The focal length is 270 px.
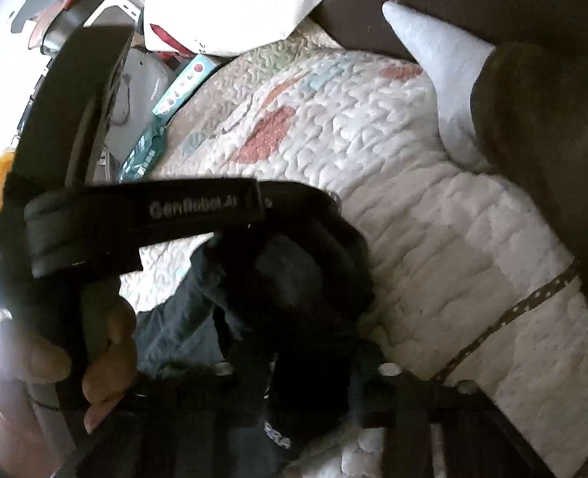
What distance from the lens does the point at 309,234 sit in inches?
4.98

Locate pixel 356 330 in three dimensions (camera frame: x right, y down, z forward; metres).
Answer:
(0.030, 0.044, 0.120)

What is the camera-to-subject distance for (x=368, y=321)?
0.12m

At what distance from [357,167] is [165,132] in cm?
53.2

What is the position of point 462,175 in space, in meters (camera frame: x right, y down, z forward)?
(0.106, -0.041, 0.140)

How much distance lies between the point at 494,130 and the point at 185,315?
248 mm

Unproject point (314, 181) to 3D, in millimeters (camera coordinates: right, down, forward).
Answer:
(16, -46, 209)

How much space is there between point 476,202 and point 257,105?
1.209ft

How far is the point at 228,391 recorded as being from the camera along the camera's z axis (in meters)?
0.07

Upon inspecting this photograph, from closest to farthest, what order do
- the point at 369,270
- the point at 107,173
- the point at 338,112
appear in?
the point at 369,270
the point at 338,112
the point at 107,173

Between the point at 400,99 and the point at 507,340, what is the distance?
0.686 ft

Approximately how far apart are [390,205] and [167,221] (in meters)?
0.13

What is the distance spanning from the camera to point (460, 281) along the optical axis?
99 mm

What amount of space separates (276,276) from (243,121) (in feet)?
1.14

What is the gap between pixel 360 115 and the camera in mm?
212

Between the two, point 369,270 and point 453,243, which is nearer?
point 453,243

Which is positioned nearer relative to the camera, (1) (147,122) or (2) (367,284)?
(2) (367,284)

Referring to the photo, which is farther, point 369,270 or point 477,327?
point 369,270

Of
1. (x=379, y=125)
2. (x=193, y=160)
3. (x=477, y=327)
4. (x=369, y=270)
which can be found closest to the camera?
(x=477, y=327)

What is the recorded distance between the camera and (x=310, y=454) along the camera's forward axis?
99 mm

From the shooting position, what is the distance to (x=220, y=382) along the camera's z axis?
2.91 inches

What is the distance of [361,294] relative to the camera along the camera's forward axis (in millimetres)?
124

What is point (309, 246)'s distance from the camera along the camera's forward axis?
0.12 meters
